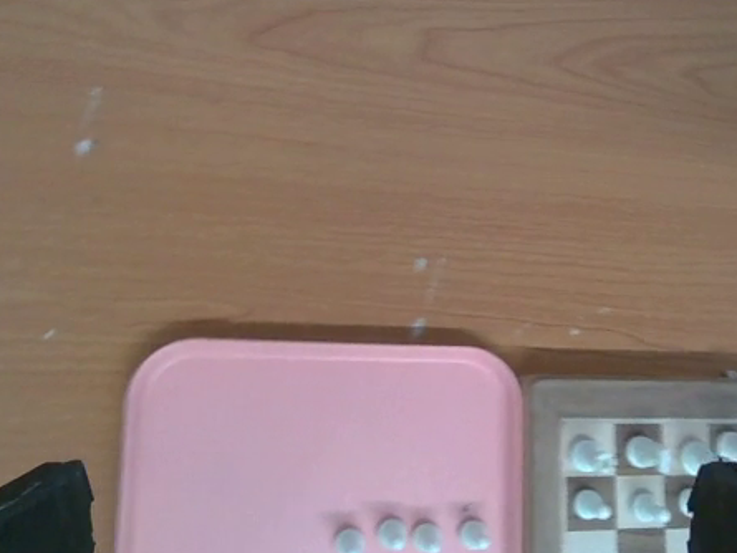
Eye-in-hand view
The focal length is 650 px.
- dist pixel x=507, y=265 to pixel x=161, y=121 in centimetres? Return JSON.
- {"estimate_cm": 22.5}
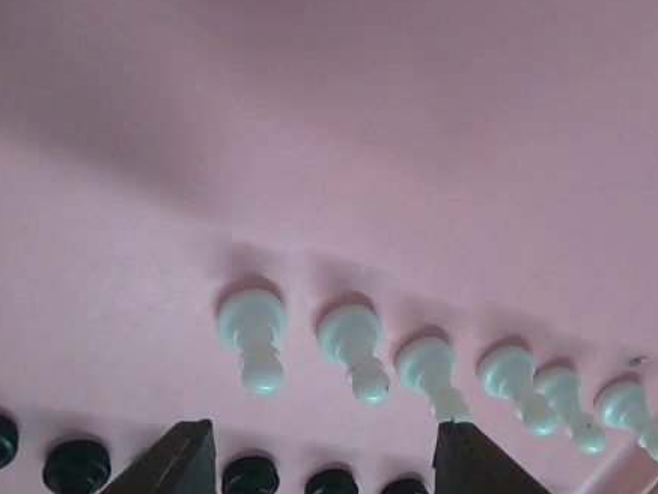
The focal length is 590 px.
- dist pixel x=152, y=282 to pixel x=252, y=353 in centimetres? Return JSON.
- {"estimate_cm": 2.6}
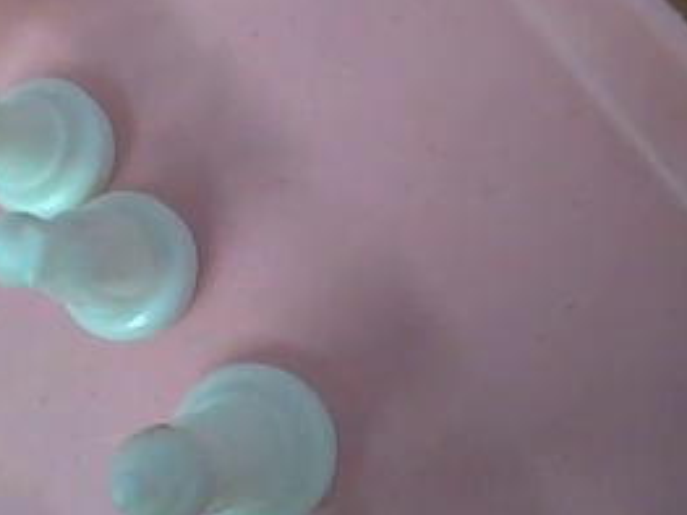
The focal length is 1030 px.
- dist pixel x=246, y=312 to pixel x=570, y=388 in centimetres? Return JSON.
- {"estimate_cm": 3.8}
